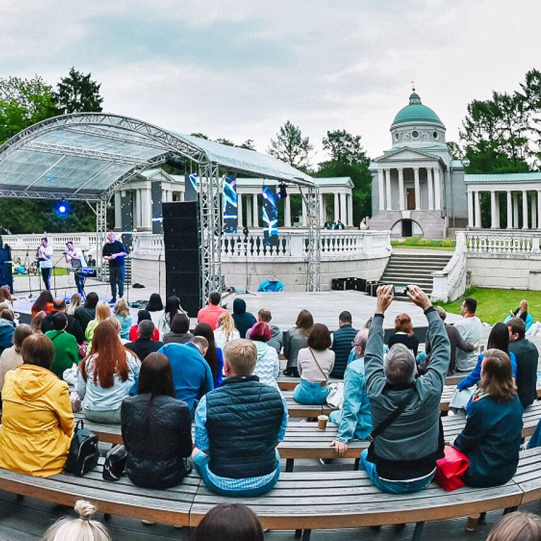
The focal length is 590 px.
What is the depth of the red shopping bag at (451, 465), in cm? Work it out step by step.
Opposite edges: (450, 445), (450, 491)
Actual size ≈ 32.5 cm
Apparent size = 491 - 445 = 46 px
Depth = focal length * actual size / apparent size = 590 * 32.5 / 46 = 416.8 cm
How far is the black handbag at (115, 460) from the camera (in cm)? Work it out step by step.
Opposite edges: (116, 444), (114, 481)
Actual size ≈ 26.8 cm
Apparent size = sqrt((116 - 114)^2 + (481 - 444)^2) = 37 px
Depth = focal length * actual size / apparent size = 590 * 26.8 / 37 = 427.4 cm
